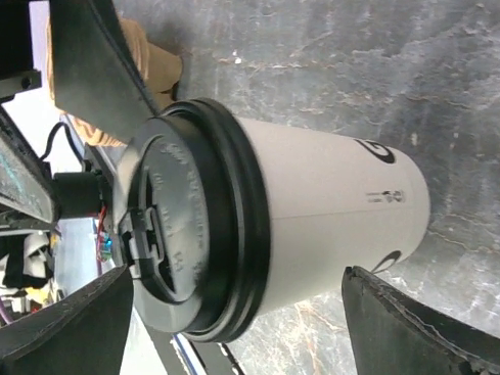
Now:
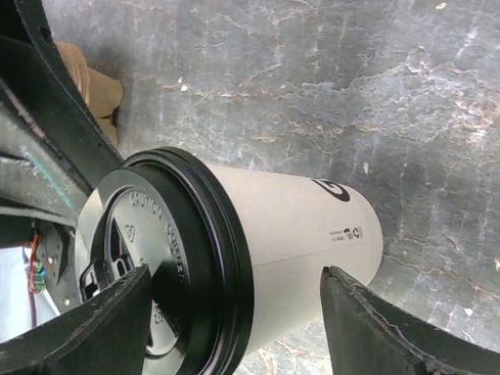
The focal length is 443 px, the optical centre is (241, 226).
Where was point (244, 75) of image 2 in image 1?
[296, 44]
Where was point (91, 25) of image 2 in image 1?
[155, 1]
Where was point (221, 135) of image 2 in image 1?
[271, 107]
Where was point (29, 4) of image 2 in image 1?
out of view
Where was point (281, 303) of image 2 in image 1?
[302, 270]
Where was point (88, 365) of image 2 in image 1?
on the gripper
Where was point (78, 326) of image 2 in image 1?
on the gripper
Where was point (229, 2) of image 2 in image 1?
out of view
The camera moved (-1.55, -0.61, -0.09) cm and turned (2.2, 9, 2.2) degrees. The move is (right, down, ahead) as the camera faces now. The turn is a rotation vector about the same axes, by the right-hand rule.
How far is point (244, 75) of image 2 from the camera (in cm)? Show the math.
Match in image 1: (296, 44)
Lens distortion: small
With the camera's turn undone = (296, 44) rotated by (-2.2, -9, -2.2) degrees = (219, 64)
Parallax in x = 219 - 244 = -25 px
Pixels from centre = 219 - 241 = -22 px
Depth = (focal length * move right - pixels from centre * move ahead) / parallax = (443 * (-1.55) - (-22) * (-0.09)) / (-25) = (-686.65 - 1.98) / (-25) = -688.63 / (-25) = 27.5 cm
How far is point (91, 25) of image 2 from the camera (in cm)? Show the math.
Match in image 1: (155, 1)
Lens distortion: small
With the camera's turn undone = (155, 1) rotated by (-2.2, -9, -2.2) degrees = (74, 17)
Parallax in x = 74 - 91 = -17 px
Pixels from centre = 74 - 241 = -167 px
Depth = (focal length * move right - pixels from centre * move ahead) / parallax = (443 * (-1.55) - (-167) * (-0.09)) / (-17) = (-686.65 - 15.03) / (-17) = -701.68 / (-17) = 41.3 cm
